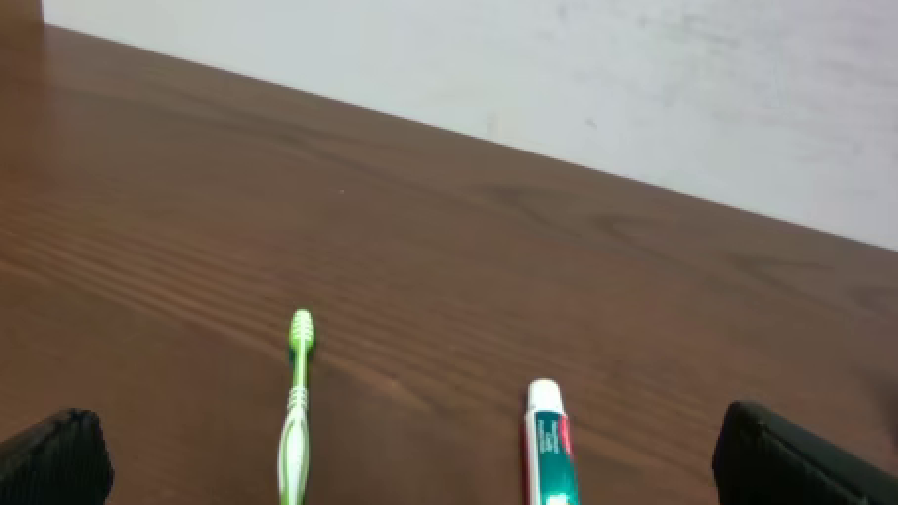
from the fingertips, is the green label under 7 in away
Answer yes or no. -> no
